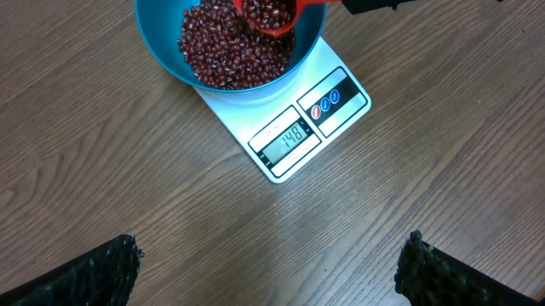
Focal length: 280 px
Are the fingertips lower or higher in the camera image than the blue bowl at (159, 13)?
The fingertips are lower in the camera image.
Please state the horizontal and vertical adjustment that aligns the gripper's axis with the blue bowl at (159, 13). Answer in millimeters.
Aligning the claw with the blue bowl at (159, 13) in the gripper frame takes 108 mm to the left and 78 mm up.
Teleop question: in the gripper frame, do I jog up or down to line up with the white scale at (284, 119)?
In the gripper's frame, the vertical direction toward the white scale at (284, 119) is down.
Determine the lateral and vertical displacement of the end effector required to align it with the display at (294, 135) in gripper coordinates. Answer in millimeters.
Aligning the claw with the display at (294, 135) in the gripper frame takes 23 mm to the right and 48 mm down.
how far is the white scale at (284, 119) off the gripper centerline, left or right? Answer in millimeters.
Compared with the fingertips, the white scale at (284, 119) sits off to the side by 13 mm to the right.
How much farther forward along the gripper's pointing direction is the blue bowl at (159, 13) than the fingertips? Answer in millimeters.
The along-axis distance from the fingertips to the blue bowl at (159, 13) works out to 222 mm.
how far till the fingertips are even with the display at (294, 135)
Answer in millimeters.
The fingertips would draw even with the display at (294, 135) after a forward move of 223 mm.
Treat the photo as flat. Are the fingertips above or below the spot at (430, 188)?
The fingertips appear below the spot at (430, 188) in the photo.
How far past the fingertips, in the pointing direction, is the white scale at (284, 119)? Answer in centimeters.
For the fingertips to be even with the white scale at (284, 119), the arm must advance 23 cm.
